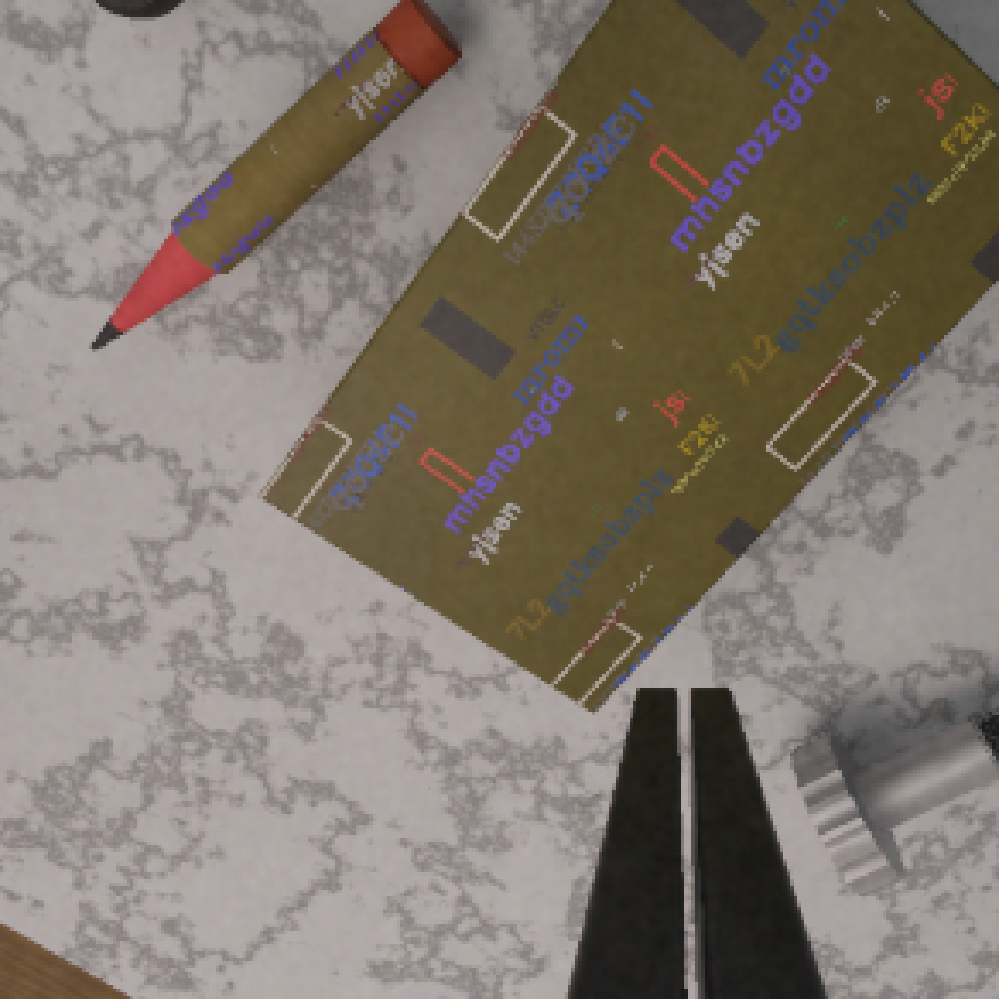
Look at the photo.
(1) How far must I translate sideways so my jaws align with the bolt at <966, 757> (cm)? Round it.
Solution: right 7
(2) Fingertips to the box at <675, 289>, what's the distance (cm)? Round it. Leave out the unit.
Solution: 10
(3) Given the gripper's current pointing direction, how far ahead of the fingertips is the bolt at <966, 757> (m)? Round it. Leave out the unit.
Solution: 0.12
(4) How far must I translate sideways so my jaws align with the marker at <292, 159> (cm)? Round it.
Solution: left 7
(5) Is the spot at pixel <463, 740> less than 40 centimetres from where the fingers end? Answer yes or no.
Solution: yes
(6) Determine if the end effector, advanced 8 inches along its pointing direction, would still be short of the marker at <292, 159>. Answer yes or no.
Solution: no
